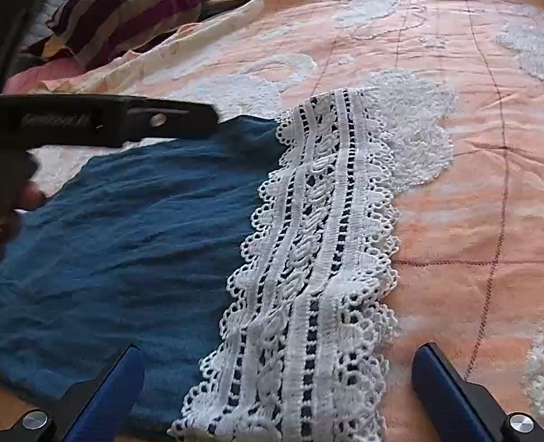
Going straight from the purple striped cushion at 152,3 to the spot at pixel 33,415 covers 87.8cm.
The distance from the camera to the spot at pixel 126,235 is 21.1cm.
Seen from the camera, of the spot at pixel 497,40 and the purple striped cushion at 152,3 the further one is the purple striped cushion at 152,3.
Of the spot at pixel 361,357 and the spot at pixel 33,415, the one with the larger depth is the spot at pixel 361,357.
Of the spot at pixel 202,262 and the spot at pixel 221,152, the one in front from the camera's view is the spot at pixel 202,262.
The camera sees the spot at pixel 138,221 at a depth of 21.9cm.
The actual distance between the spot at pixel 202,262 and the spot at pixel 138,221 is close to 7.9cm.
